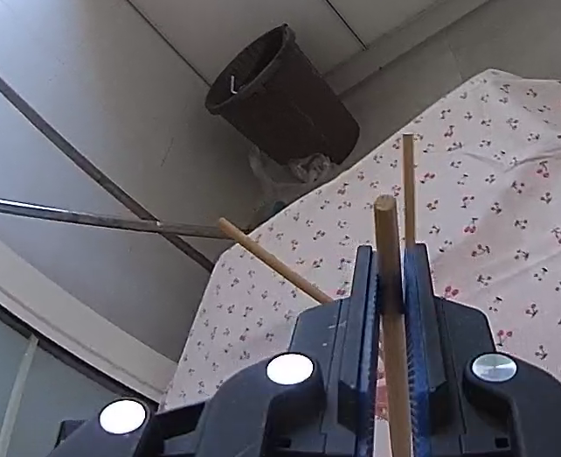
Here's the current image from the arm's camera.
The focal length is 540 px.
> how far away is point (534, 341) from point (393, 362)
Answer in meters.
0.3 metres
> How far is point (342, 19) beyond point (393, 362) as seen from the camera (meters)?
1.1 metres
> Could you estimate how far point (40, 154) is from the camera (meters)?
0.9 metres
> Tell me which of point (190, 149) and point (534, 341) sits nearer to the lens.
point (534, 341)
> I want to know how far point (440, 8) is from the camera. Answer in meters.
1.2 metres
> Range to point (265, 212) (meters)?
1.2 metres
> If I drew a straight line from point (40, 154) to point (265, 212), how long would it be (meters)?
0.5 metres
